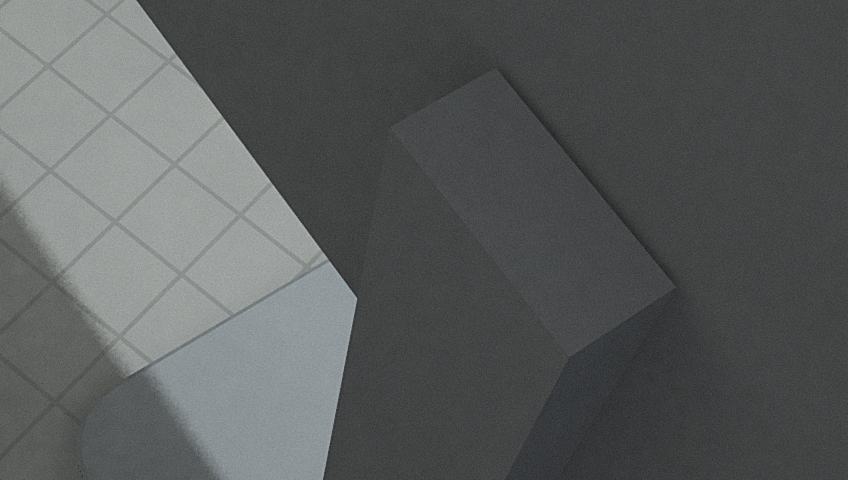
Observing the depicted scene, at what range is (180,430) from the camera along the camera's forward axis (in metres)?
0.542

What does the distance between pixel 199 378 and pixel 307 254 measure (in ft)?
0.220

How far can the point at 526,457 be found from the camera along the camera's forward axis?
332 millimetres

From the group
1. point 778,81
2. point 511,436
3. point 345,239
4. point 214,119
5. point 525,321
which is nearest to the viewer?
point 778,81

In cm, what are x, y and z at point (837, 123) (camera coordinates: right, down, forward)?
(5.9, -1.7, 22.3)

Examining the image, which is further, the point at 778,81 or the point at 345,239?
the point at 345,239

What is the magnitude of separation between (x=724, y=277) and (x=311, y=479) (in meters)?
0.294

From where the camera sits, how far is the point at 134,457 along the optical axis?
53.6 centimetres

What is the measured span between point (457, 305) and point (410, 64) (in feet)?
0.193

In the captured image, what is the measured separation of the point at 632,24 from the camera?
0.255m

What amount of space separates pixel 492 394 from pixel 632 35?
0.300ft

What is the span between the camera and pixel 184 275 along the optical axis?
0.579 metres

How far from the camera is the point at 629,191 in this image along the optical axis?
0.931ft

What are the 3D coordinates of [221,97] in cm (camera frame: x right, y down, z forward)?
(-6.0, -4.2, 46.4)

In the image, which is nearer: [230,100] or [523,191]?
[523,191]

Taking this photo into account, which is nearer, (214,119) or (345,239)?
(345,239)

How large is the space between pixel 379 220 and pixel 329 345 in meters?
0.245

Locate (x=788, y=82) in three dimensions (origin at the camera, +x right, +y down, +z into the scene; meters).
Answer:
(0.053, -0.023, 0.227)

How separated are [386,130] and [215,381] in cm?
20.9

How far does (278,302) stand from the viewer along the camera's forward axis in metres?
0.568

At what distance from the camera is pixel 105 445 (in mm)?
537

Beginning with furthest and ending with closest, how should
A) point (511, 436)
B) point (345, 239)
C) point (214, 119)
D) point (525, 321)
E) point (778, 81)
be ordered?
point (214, 119) → point (345, 239) → point (511, 436) → point (525, 321) → point (778, 81)

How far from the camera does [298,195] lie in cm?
44.9
